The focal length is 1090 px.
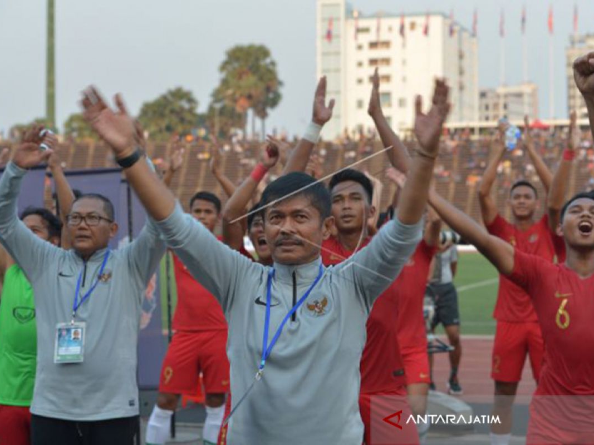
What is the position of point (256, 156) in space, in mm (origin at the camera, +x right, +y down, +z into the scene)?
(-1898, -3150, 51620)

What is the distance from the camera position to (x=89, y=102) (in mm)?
3498

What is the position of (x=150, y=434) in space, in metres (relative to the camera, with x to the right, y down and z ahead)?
(-1.08, 1.56, 8.03)

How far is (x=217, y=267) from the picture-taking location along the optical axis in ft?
12.6

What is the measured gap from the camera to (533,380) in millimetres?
12741

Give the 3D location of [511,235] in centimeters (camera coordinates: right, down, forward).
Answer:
(170, 10, 860)

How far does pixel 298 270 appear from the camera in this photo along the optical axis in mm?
3899

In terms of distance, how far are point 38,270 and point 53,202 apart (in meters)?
4.14

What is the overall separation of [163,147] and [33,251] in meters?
48.4

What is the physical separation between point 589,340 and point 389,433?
1116 mm

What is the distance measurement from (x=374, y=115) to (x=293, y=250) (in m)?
1.88

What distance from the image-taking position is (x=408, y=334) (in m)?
7.90

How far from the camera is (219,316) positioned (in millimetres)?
8398

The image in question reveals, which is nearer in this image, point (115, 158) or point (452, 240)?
point (115, 158)

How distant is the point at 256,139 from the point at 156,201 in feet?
171

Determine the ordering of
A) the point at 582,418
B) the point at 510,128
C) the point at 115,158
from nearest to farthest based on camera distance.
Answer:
1. the point at 115,158
2. the point at 582,418
3. the point at 510,128

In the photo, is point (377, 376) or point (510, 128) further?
point (510, 128)

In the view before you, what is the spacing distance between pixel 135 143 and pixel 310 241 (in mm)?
731

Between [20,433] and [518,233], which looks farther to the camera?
[518,233]

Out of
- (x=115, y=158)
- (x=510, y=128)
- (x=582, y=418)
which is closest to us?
(x=115, y=158)

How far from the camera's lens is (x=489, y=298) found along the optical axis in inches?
950

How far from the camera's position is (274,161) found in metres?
5.48

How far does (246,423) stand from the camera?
3791mm
